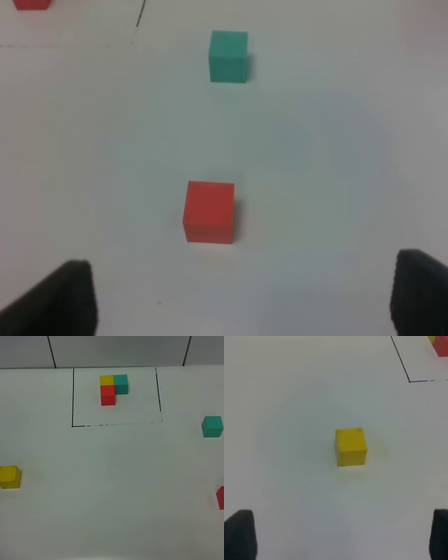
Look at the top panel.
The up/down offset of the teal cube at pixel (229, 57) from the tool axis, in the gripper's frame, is 7 millimeters up.
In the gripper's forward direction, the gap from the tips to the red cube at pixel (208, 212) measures 212 millimeters.
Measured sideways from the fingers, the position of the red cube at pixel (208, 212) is 10 millimeters to the left.
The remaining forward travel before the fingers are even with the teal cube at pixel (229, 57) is 369 millimeters.
